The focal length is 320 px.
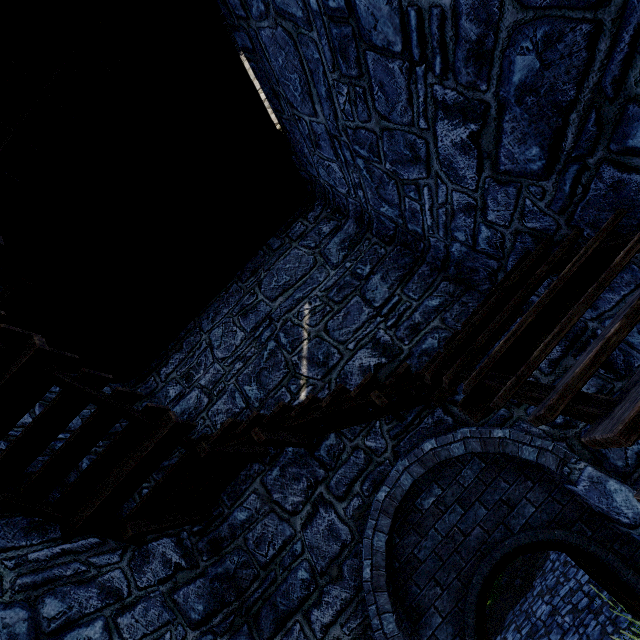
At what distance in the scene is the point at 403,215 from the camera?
5.20 m

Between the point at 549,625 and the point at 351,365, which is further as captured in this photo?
the point at 549,625

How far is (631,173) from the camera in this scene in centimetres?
232

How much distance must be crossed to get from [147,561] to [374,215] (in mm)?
6292

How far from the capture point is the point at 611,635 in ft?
20.4

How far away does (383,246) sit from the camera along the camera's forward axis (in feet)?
20.0

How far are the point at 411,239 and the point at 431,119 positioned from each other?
8.13 feet

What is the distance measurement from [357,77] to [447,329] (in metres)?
3.65

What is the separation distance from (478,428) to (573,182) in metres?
3.18

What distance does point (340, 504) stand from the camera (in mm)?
4719

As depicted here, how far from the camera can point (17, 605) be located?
113 inches

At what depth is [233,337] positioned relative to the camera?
259 inches

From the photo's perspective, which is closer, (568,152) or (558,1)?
(558,1)

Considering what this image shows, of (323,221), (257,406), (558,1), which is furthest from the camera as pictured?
(323,221)

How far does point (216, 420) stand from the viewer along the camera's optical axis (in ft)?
19.6

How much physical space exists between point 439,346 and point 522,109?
331 cm

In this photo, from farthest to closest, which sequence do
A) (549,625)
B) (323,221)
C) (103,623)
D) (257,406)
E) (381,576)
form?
(549,625), (323,221), (257,406), (381,576), (103,623)

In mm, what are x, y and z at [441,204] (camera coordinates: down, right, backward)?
(-1531, 1611, -4242)

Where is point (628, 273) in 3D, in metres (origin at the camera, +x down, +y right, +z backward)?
(-0.44, 2.89, -3.00)

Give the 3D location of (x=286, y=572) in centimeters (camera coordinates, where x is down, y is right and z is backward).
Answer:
(365, -48, -462)

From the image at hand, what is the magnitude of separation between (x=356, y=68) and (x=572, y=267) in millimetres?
2955

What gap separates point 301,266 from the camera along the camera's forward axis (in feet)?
21.9

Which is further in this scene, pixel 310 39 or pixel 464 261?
pixel 464 261
